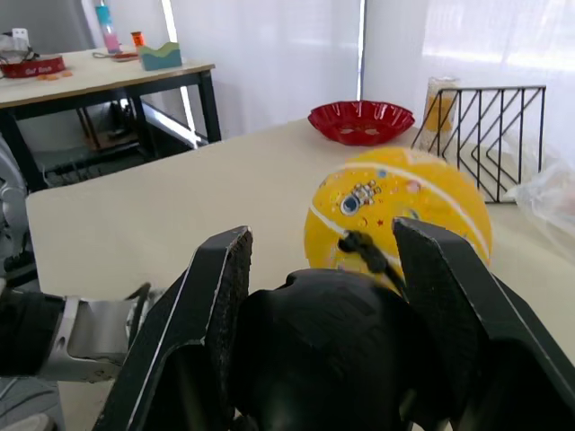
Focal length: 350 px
What's the camera-distance offset of the point at (x=375, y=49) beyond the point at (x=331, y=325) in cm? Leave out the unit.
=> 94
How much greater is the camera distance to the point at (x=324, y=136) than to the point at (x=232, y=363) in cm? Leave out the unit.
=> 77
The point at (x=365, y=84) farther than the point at (x=237, y=309) by in cm? Leave out the unit.
=> 100
If I drew a straight line from the point at (x=331, y=325) to the point at (x=232, y=363), how long would it be in cm? Leave out the unit.
=> 2
Tell me the distance from the camera to the point at (x=260, y=409). Report lengths in cm. Leave out the unit.
=> 6
